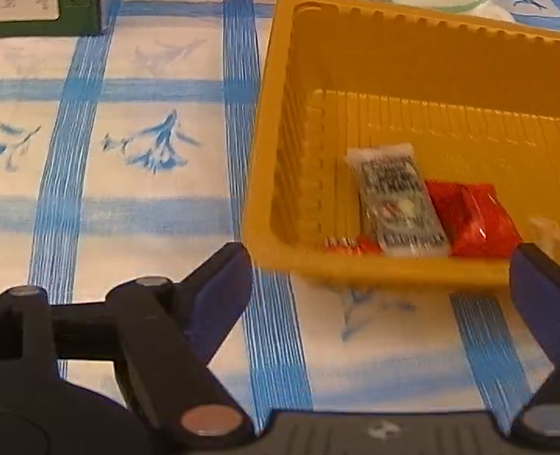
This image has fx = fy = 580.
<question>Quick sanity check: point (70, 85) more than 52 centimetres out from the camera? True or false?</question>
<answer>false</answer>
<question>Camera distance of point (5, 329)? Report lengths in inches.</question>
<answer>3.6 inches</answer>
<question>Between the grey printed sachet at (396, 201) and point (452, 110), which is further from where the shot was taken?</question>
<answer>point (452, 110)</answer>
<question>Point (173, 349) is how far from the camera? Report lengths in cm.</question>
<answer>8.3 centimetres</answer>
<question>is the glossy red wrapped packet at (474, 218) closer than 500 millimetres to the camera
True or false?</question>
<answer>true</answer>
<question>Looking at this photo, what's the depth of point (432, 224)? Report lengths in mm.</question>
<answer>318 millimetres</answer>
